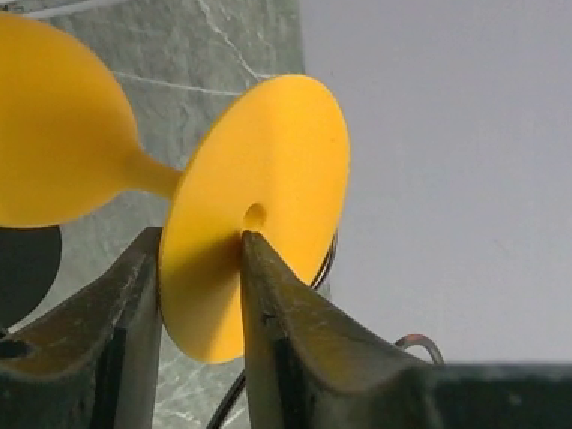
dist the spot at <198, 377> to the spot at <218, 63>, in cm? 32.2 centimetres
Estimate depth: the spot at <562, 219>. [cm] 52.0 centimetres
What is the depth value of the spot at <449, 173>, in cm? 57.8 centimetres
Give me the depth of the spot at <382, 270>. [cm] 69.1 centimetres
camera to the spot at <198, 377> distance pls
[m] 0.620 metres
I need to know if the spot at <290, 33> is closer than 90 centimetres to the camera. yes
